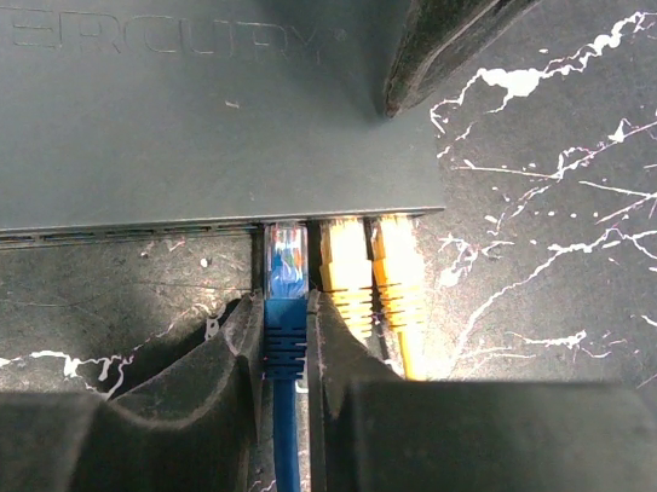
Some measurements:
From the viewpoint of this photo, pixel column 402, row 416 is 3.3 centimetres away.
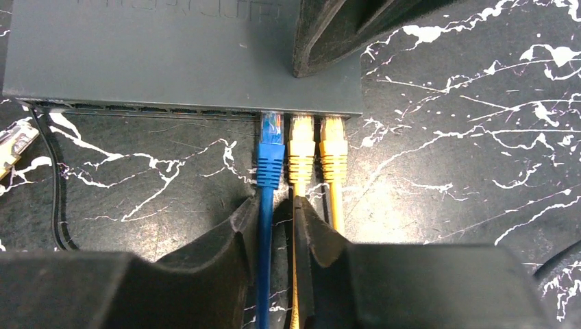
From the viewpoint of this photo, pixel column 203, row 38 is 13.9 centimetres away.
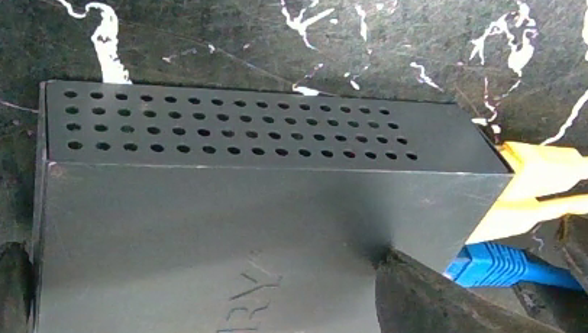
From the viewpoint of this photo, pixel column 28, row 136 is 12.7 centimetres away.
